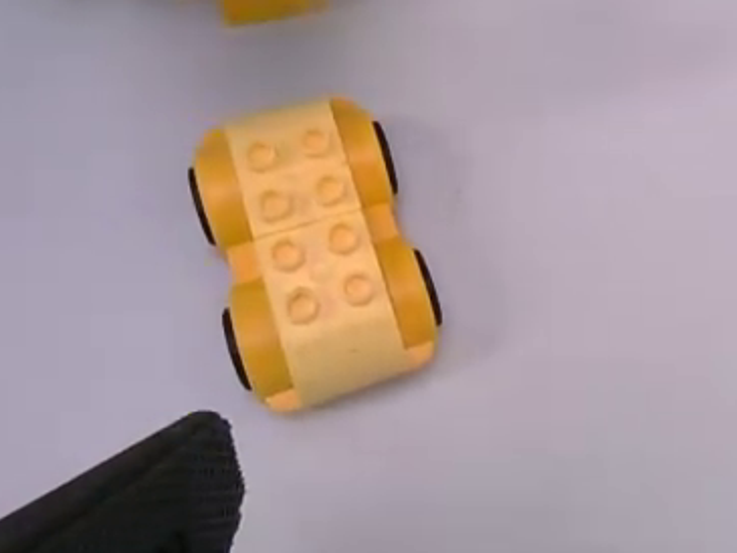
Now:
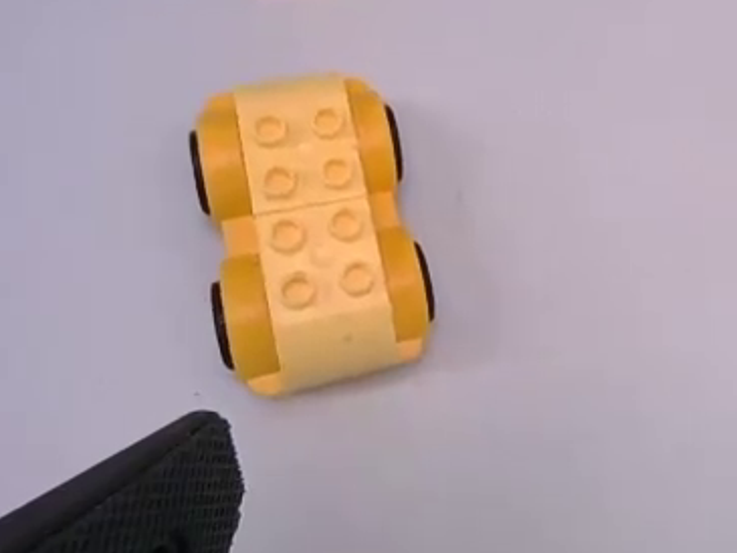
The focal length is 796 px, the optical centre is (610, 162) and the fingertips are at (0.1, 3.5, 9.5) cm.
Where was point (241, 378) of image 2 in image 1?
[258, 397]
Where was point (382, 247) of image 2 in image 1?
[380, 257]
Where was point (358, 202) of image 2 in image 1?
[352, 216]
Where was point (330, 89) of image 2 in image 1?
[315, 110]
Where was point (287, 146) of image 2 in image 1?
[278, 169]
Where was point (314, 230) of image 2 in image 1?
[312, 247]
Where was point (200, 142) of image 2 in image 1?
[199, 177]
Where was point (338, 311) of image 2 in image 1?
[342, 322]
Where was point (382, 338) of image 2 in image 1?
[389, 345]
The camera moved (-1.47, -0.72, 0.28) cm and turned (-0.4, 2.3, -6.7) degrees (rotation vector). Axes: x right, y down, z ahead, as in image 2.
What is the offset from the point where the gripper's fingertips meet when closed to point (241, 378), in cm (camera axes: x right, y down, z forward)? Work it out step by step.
Match in image 1: (258, 397)
Lens distortion: small
Corrected for the turn = (258, 397) rotated by (0.4, -2.3, 6.7) degrees = (194, 350)
Parallax in x = 194 - 241 = -47 px
Pixels from centre = 194 - 610 = -416 px
Depth = (focal length * move right - pixels from centre * move ahead) / parallax = (796 * (-1.47) - (-416) * 0.28) / (-47) = (-1170.12 - (-116.48)) / (-47) = -1053.64 / (-47) = 22.4 cm
Right of the camera ~ -10.5 cm
Down from the camera ~ 6.1 cm
From the fingertips = (right, down, depth) - fingertips = (-10.5, 6.1, 22.4) - (0.1, 3.5, 9.5) = (-10.6, 2.6, 12.9) cm
Between the fingers? no
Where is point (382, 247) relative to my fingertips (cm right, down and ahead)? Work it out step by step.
Match in image 1: (380, 257)
Lens distortion: small
Corrected for the turn = (380, 257) rotated by (0.4, -2.3, 6.7) degrees = (336, 223)
Parallax in x = 336 - 382 = -46 px
Pixels from centre = 336 - 610 = -274 px
Depth = (focal length * move right - pixels from centre * move ahead) / parallax = (796 * (-1.47) - (-274) * 0.28) / (-46) = (-1170.12 - (-76.72)) / (-46) = -1093.4 / (-46) = 23.8 cm
Right of the camera = (x - centre x) * depth / focal length = (382 - 610) * 23.8 / 796 = -6.8 cm
Down from the camera = (y - centre y) * depth / focal length = (247 - 162) * 23.8 / 796 = 2.5 cm
From the fingertips = (right, down, depth) - fingertips = (-6.8, 2.5, 23.8) - (0.1, 3.5, 9.5) = (-6.9, -1.0, 14.3) cm
Between the fingers? no
